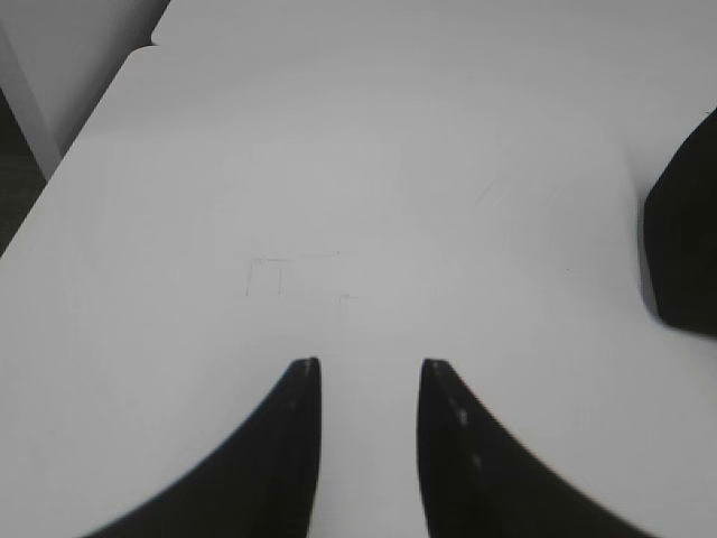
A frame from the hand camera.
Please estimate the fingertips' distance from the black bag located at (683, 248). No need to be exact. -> 347 millimetres
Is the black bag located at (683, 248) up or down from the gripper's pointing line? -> down
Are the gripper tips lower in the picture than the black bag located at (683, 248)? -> yes
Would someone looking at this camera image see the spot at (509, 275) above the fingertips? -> yes
